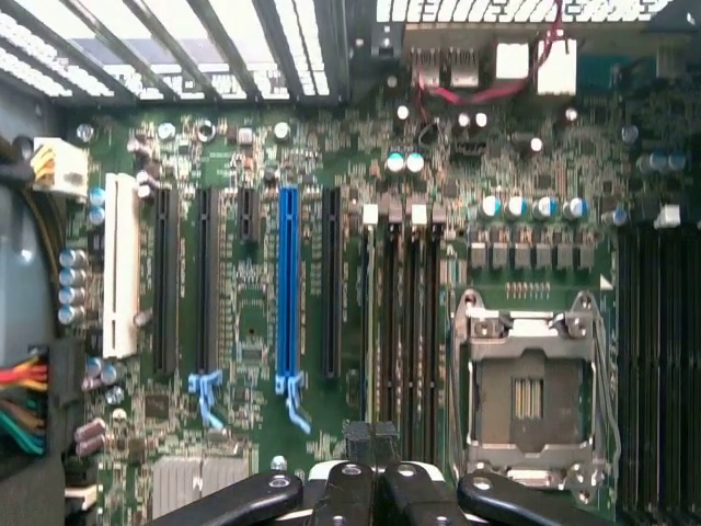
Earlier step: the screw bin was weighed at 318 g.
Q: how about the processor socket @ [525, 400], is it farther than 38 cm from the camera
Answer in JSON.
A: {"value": false}
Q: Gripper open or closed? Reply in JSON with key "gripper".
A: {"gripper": "closed"}
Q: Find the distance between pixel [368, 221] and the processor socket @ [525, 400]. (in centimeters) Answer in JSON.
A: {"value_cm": 11.6}
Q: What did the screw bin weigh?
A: The screw bin weighed 318 g.
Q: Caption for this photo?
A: A robot gripper hovers over a green computer motherboard inside its case.
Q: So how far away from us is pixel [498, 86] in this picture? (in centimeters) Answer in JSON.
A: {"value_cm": 19.3}
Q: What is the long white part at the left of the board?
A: It is a white expansion slot.
